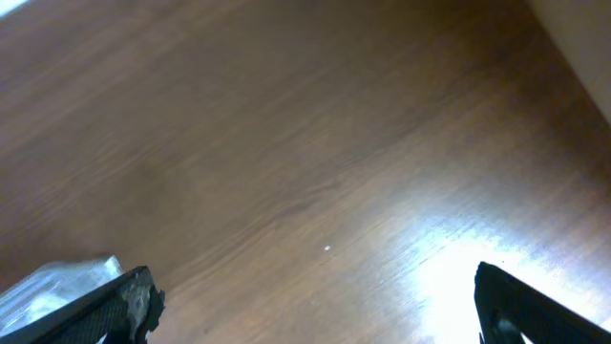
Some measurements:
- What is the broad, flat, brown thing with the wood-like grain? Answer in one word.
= Surface
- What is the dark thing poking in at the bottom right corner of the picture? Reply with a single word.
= Gripper
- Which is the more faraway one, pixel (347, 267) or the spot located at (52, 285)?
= pixel (347, 267)
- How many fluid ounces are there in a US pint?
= There are 16 US fluid ounces in a US pint.
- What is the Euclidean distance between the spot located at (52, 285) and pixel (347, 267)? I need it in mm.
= 321
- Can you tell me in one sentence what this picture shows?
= A blurry close view of a brown wood-grain surface with a bright glare, a pale, shiny object at the lower left, and two dark gripper fingertips at the bottom.
